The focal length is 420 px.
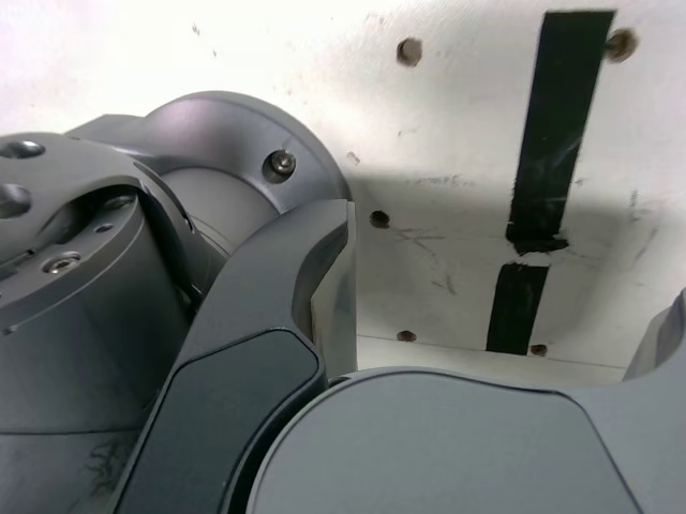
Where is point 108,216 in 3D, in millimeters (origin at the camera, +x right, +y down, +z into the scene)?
(-57, -10, 102)

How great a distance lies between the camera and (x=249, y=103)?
0.511ft

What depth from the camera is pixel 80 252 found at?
0.092 metres

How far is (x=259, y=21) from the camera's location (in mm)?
142

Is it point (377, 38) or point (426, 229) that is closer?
point (377, 38)

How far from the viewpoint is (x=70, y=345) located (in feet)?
0.293

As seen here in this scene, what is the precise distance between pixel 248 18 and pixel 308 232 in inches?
3.53

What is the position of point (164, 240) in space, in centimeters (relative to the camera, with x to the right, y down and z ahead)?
(-4.8, -0.5, 11.4)

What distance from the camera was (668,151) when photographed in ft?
0.448

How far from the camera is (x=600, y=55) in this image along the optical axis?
0.125 m

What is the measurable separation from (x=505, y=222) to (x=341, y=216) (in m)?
0.085

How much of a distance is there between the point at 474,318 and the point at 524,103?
0.098 metres

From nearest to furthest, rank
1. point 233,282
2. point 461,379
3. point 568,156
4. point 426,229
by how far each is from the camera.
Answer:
point 461,379 → point 233,282 → point 568,156 → point 426,229

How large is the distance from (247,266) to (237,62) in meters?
0.096

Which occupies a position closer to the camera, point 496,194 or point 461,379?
point 461,379

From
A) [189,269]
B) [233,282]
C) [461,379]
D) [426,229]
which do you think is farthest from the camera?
[426,229]

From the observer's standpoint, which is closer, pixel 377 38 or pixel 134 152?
pixel 377 38

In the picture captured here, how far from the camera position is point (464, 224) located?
0.168 metres

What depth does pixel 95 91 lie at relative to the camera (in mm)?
172

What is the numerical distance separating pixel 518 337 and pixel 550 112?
0.344 feet

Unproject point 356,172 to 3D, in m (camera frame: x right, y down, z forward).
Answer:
(0.007, -0.034, 0.166)

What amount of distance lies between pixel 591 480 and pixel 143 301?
0.096 meters

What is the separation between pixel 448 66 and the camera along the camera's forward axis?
0.449ft
